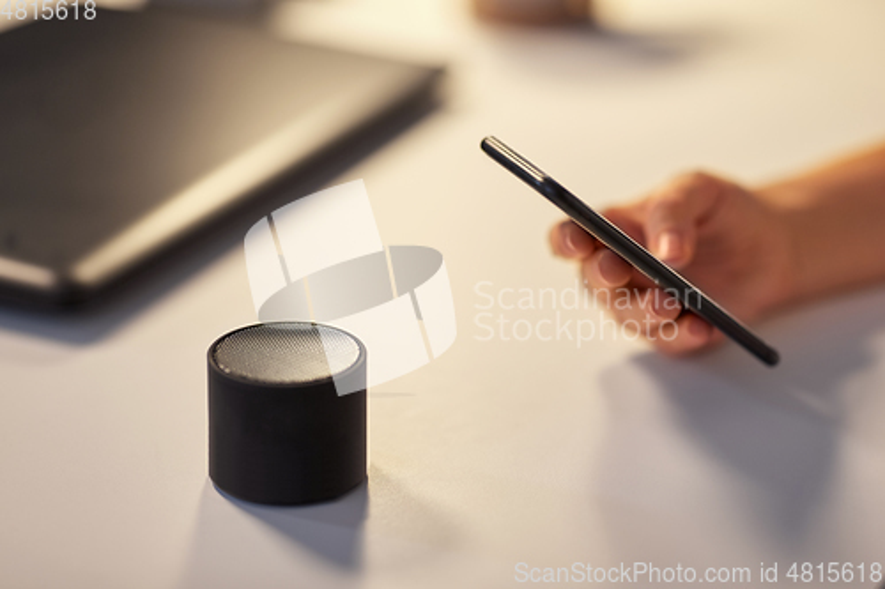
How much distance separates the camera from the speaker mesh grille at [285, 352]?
Roughly 58 cm
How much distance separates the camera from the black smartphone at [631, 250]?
Roughly 60 cm
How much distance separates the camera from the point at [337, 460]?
Roughly 58 cm
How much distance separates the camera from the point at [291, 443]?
Roughly 56 cm
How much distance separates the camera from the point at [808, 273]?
Roughly 77 cm
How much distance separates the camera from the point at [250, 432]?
Roughly 56 cm
